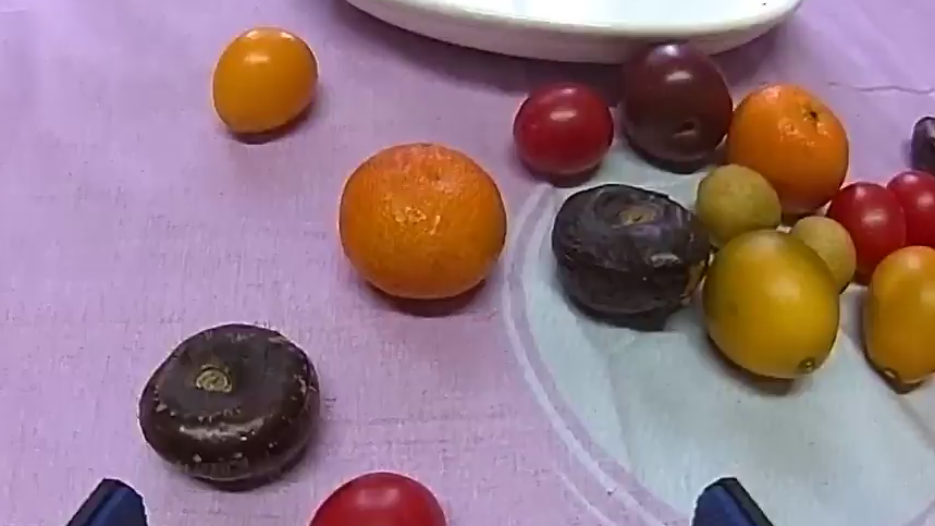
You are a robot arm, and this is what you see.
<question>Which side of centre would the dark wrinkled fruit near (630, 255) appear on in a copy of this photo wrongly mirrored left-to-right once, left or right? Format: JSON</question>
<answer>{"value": "left"}</answer>
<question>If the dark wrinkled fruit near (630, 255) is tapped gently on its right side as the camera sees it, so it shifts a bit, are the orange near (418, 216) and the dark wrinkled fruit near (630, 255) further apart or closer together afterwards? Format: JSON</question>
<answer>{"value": "closer together"}</answer>
